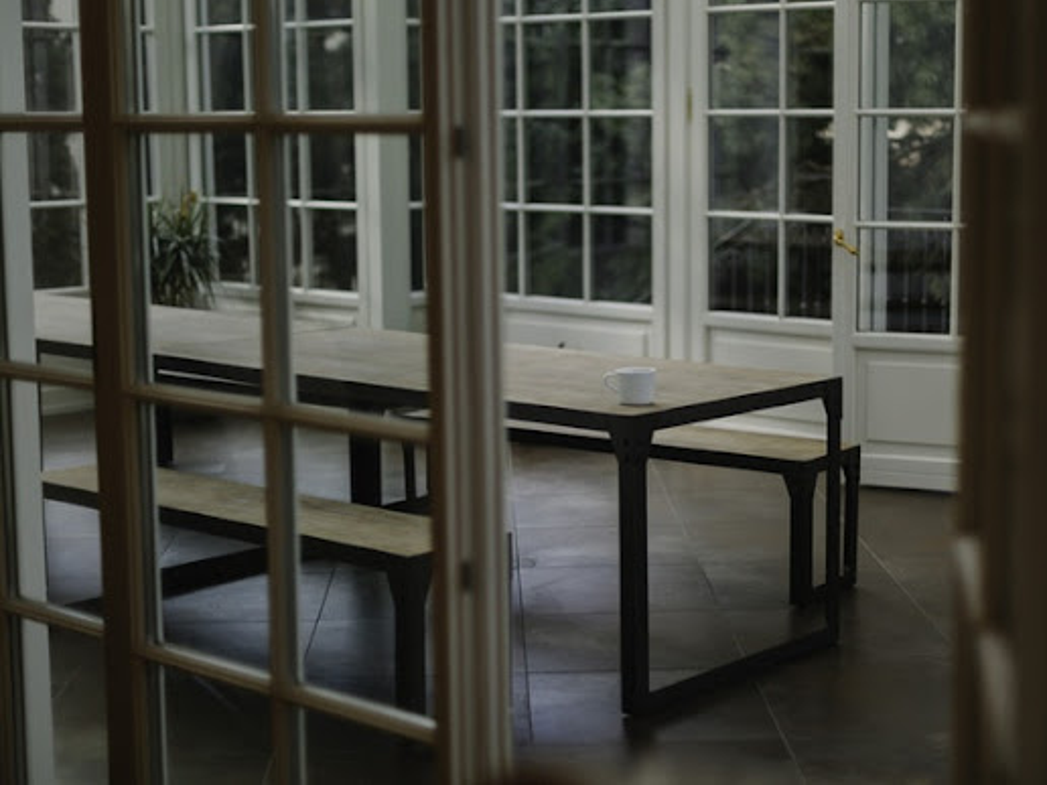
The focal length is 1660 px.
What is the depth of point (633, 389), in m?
4.492
